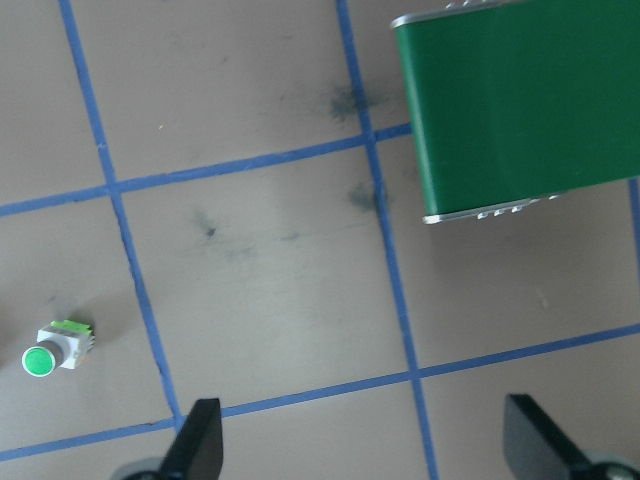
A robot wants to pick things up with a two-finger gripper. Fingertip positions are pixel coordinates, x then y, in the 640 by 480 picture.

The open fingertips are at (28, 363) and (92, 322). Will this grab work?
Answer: Yes

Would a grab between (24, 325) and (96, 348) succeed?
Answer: Yes

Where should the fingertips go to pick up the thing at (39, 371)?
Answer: [[34, 320], [80, 377]]

